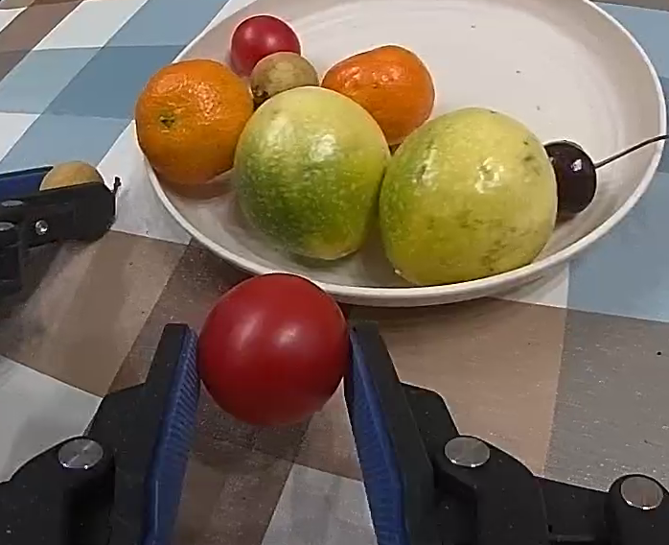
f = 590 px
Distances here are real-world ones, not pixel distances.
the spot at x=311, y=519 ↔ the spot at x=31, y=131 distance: 10 inches
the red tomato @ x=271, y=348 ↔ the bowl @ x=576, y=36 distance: 9 inches
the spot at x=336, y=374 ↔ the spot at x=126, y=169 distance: 7 inches
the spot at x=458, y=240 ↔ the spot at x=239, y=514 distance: 4 inches
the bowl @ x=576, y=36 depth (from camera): 10 inches
